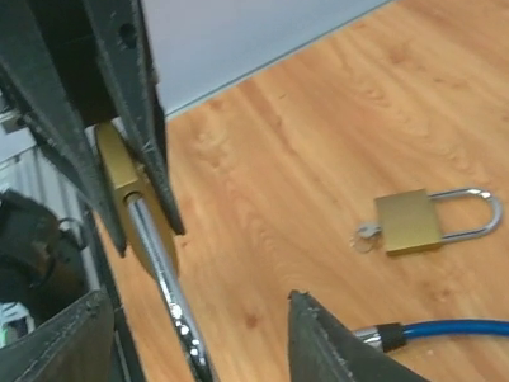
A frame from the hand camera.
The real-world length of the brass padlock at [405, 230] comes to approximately 13.2 cm.
